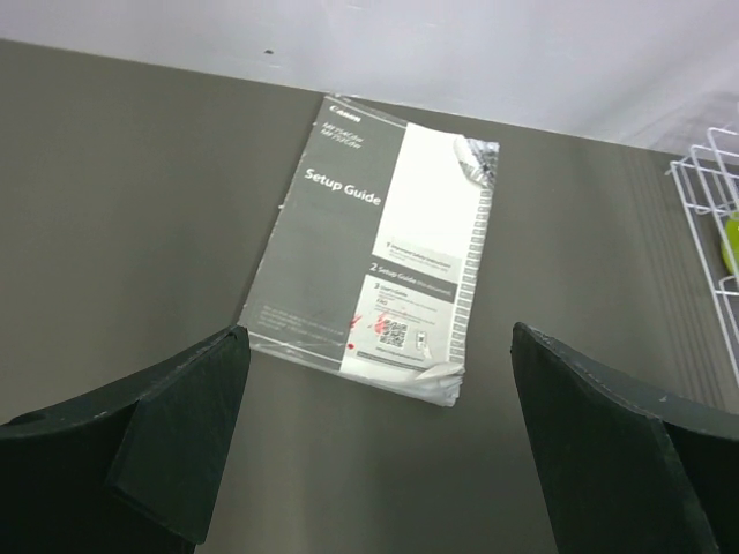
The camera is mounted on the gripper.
The distance between the lens and pixel (412, 266) is 39.8 cm.
The distance between the lens and pixel (371, 136) is 43.4 cm.
The distance between the lens and pixel (640, 417) is 7.5 cm.
The distance between the lens and pixel (532, 179) is 49.6 cm.
The distance between the lens and pixel (594, 239) is 49.5 cm.
The distance between the lens and pixel (83, 136) is 35.6 cm.
From the viewpoint of this photo, pixel (252, 275) is 36.0 cm away.
